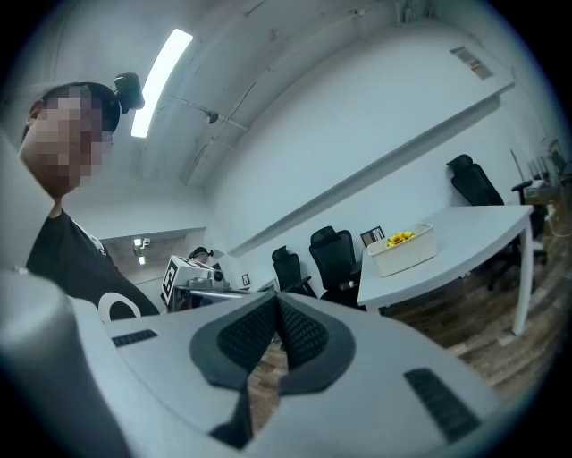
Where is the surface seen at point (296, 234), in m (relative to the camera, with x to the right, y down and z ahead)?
(0.167, 0.088, 1.766)

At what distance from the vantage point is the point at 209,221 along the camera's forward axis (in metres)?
2.44

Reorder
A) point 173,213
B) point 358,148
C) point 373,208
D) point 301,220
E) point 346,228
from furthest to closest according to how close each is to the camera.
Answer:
point 173,213 → point 301,220 → point 346,228 → point 373,208 → point 358,148

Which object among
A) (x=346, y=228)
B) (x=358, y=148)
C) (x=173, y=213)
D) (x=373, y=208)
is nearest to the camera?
(x=358, y=148)

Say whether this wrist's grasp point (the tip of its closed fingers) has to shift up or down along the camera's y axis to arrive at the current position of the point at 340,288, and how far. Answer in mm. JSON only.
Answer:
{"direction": "down", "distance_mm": 584}

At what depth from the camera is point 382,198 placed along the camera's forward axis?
1183mm

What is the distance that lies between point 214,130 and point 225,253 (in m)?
2.05

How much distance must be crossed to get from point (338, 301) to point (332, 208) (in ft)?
3.18

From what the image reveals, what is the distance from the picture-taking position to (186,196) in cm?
223.7

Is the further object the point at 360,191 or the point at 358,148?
the point at 360,191

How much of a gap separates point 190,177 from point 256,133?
1474mm

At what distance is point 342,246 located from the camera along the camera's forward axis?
1305mm

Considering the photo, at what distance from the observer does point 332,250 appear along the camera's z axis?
4.545 ft

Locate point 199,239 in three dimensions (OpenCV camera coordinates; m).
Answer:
(-1.973, 0.262, 2.885)

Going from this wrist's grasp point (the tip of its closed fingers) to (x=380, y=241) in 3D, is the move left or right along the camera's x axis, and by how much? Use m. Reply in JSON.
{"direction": "right", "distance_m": 0.640}

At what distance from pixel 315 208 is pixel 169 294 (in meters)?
1.57

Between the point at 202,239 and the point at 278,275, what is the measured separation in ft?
5.94

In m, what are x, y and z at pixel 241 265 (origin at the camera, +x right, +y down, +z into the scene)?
(-0.786, 0.697, 2.435)

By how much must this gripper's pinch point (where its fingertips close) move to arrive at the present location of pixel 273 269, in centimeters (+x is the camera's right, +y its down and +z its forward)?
(-14.2, 59.1, 193.2)

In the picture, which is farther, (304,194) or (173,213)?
(173,213)

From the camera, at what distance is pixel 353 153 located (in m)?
1.15

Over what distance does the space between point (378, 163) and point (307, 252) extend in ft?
4.33

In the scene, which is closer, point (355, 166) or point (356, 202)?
point (355, 166)

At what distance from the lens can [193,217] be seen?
2.22 metres

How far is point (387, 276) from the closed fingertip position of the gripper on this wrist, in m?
0.73

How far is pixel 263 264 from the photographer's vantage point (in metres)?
2.15

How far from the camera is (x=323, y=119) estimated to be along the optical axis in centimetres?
123.3
